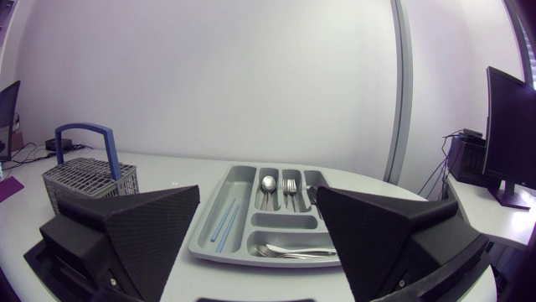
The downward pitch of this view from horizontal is 15 degrees.
